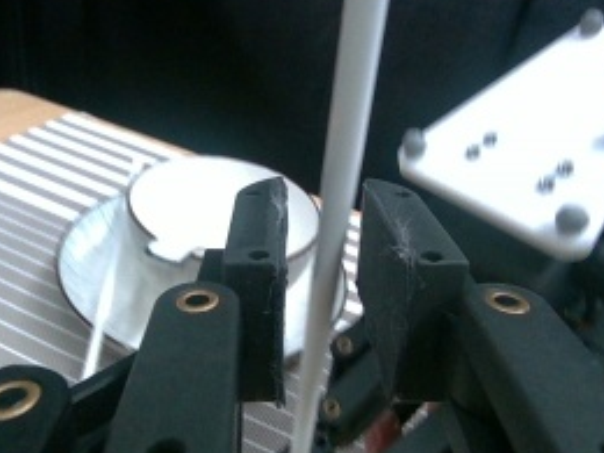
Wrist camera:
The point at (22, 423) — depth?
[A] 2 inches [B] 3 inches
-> [A]
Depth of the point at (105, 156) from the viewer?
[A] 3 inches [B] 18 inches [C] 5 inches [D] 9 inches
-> [B]
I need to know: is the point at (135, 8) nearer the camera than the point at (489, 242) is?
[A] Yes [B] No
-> [B]
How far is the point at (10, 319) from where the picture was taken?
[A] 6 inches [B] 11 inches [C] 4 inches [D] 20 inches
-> [B]
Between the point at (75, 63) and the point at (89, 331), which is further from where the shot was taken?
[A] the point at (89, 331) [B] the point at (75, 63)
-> [B]
